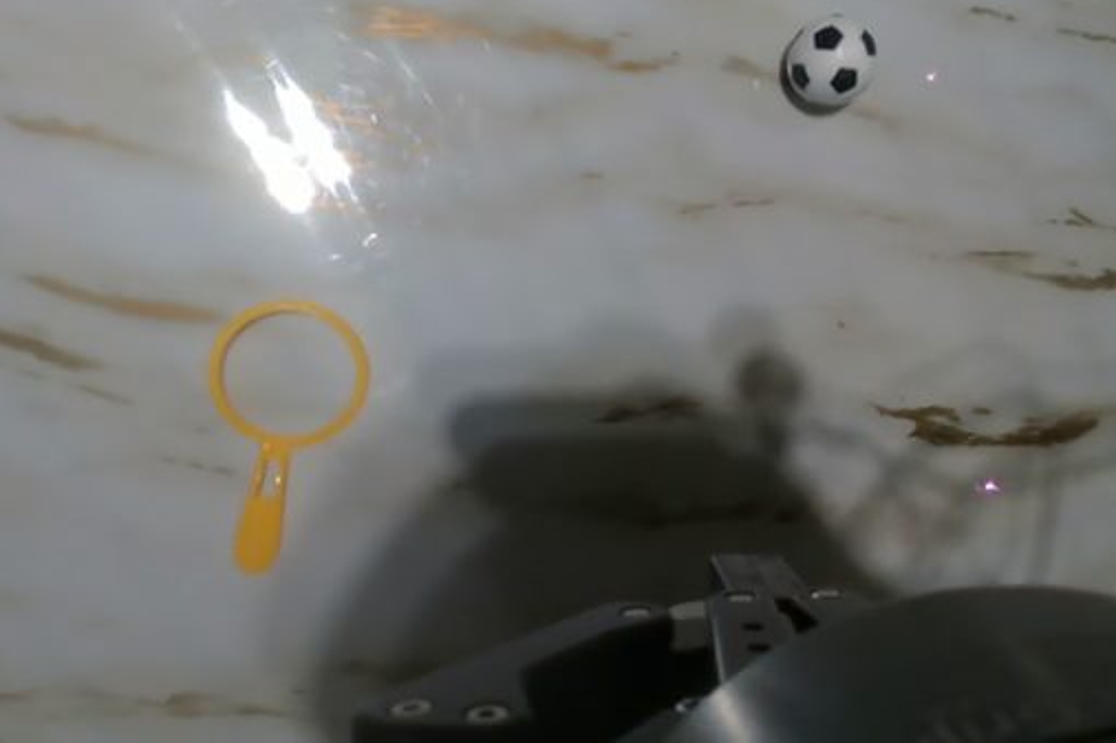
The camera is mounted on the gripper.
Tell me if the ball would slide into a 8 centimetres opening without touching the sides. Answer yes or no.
Yes.

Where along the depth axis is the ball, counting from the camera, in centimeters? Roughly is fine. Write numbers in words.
Forty centimetres.

